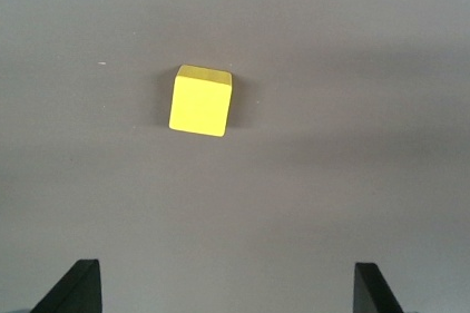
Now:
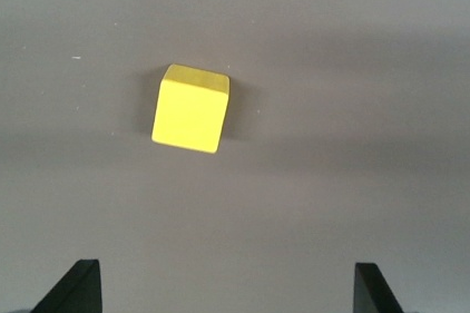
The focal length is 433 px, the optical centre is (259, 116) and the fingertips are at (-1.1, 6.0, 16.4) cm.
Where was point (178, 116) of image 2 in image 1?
[190, 106]
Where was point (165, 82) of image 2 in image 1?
[178, 78]
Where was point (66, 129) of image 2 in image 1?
[94, 125]
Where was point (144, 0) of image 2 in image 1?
[157, 12]
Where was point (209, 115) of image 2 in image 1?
[216, 105]
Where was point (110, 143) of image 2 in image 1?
[132, 134]
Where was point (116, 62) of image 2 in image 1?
[136, 65]
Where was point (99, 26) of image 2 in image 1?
[121, 35]
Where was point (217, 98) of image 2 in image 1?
[222, 89]
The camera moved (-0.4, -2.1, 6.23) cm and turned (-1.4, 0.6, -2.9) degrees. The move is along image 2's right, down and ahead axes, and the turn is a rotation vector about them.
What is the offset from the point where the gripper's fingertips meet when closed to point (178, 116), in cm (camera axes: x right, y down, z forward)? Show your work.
In image 1: (190, 106)
Lens distortion: small
With the camera's turn undone = (190, 106) rotated by (1.4, -0.6, 2.9) degrees = (186, 92)
Shift in y = 92 - 116 = -24 px
Pixels from centre = 92 - 116 = -24 px
Depth = (focal length * move down - pixels from centre * move ahead) / shift = (433 * (-2.1) - (-24) * 6.23) / (-24) = (-909.3 - (-149.52)) / (-24) = -759.78 / (-24) = 31.7 cm
Right of the camera = (x - centre x) * depth / focal length = (178 - 259) * 31.7 / 433 = -5.9 cm
Down from the camera = (y - centre y) * depth / focal length = (116 - 116) * 31.7 / 433 = 0.0 cm
Offset = (right, down, depth) - fingertips = (-5.9, 0.0, 31.7) - (-1.1, 6.0, 16.4) = (-4.8, -6.0, 15.3) cm
Between the fingers? no
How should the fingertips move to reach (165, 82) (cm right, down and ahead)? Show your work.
In image 1: (178, 78)
Lens distortion: small
With the camera's turn undone = (178, 78) rotated by (1.4, -0.6, 2.9) degrees = (175, 63)
Shift in y = 63 - 82 = -19 px
Pixels from centre = 63 - 116 = -53 px
Depth = (focal length * move down - pixels from centre * move ahead) / shift = (433 * (-2.1) - (-53) * 6.23) / (-19) = (-909.3 - (-330.19)) / (-19) = -579.11 / (-19) = 30.5 cm
Right of the camera = (x - centre x) * depth / focal length = (165 - 259) * 30.5 / 433 = -6.6 cm
Down from the camera = (y - centre y) * depth / focal length = (82 - 116) * 30.5 / 433 = -2.4 cm
Offset = (right, down, depth) - fingertips = (-6.6, -2.4, 30.5) - (-1.1, 6.0, 16.4) = (-5.5, -8.4, 14.1) cm
Between the fingers? no
